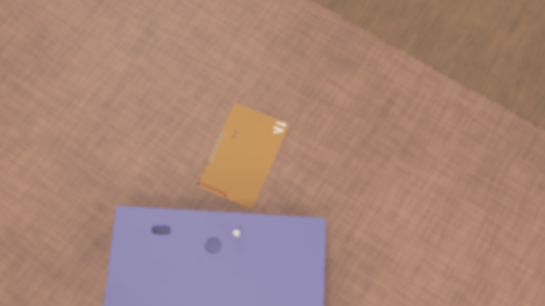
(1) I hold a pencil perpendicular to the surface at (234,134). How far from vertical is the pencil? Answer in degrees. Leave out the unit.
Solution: 0
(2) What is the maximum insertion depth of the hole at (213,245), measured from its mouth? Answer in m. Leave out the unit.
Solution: 0.005
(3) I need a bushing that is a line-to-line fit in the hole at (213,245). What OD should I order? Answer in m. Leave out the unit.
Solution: 0.013
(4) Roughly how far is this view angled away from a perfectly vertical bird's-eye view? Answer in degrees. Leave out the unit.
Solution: 19
